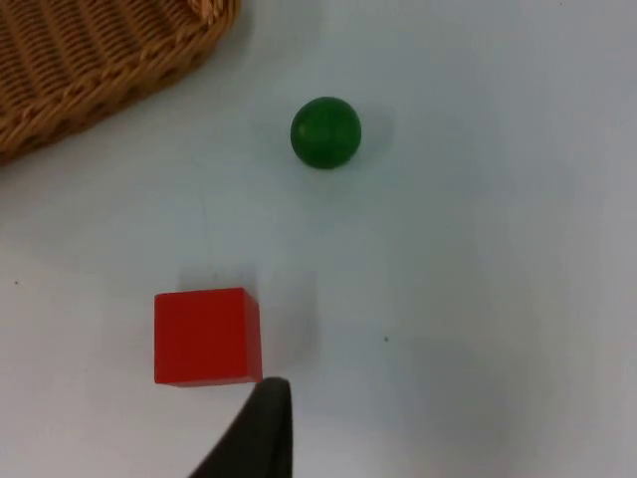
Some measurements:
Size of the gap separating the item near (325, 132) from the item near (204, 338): 3.5 inches
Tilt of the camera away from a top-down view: 18°
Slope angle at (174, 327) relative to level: 2°
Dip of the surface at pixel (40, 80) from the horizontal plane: 1°
